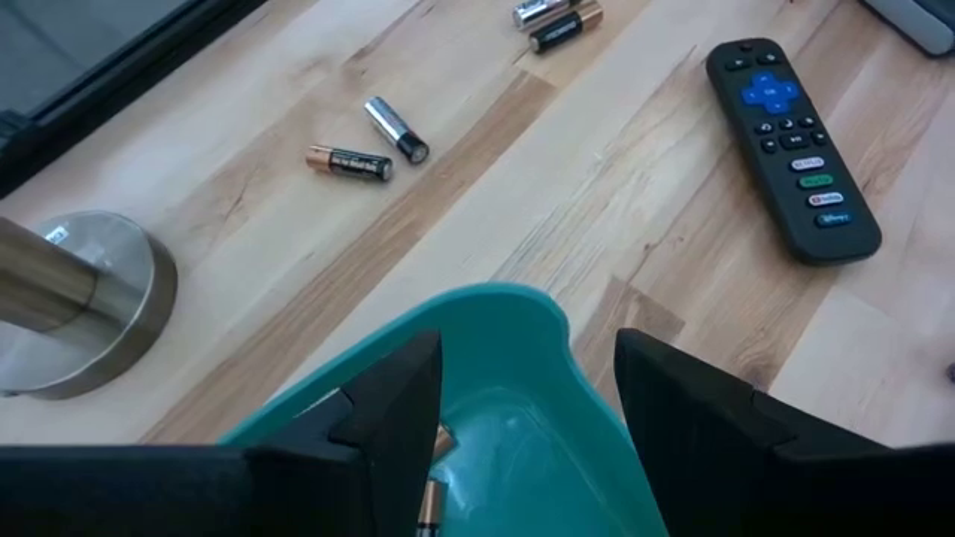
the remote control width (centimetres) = 4
